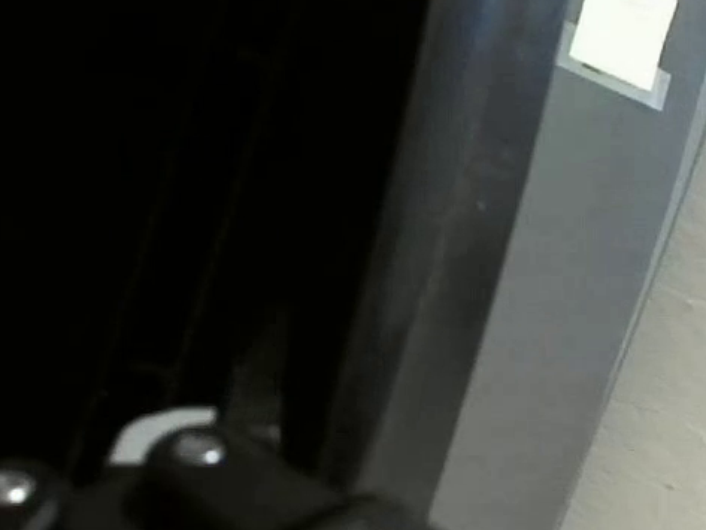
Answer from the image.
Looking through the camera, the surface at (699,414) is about 63.0 cm away.
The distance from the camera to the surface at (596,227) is 51.8 cm.
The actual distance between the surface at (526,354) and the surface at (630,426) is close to 18.1 cm.
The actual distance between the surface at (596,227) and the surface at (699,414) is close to 17.5 cm.
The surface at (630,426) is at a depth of 65.7 cm.
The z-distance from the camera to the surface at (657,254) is 55.9 cm.
